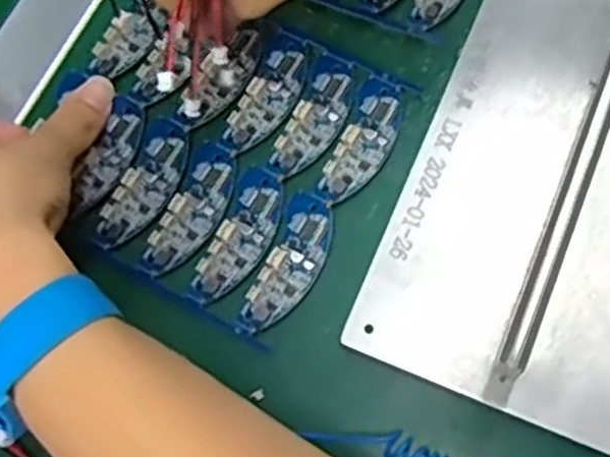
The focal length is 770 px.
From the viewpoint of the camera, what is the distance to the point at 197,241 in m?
0.360

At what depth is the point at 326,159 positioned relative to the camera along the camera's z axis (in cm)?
35.6

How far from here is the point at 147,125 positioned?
381mm

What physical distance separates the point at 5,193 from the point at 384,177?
0.156m

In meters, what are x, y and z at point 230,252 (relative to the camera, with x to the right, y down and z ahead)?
(-0.032, 0.010, 0.354)

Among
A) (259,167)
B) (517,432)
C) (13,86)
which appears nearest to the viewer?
(517,432)

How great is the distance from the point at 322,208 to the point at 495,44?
11.3 cm

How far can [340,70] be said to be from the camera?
1.202ft

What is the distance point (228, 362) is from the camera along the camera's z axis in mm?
350

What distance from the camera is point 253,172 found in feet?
1.192

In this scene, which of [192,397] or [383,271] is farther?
[383,271]

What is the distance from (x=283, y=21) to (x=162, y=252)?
0.412ft

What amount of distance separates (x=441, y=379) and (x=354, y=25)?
0.175 m

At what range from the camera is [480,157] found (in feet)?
1.111

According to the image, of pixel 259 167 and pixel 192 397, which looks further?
pixel 259 167

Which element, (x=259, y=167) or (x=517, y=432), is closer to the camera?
(x=517, y=432)

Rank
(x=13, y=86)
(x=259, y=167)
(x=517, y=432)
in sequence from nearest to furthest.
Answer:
(x=517, y=432) → (x=259, y=167) → (x=13, y=86)

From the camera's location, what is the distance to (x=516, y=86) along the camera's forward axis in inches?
13.50

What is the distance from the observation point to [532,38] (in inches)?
13.66

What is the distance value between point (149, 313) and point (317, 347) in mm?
76

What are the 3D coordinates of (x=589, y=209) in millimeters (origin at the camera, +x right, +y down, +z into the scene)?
(125, -8, 325)

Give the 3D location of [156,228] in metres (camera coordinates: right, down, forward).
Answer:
(-0.066, -0.001, 0.362)

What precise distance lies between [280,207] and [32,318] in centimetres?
11.8
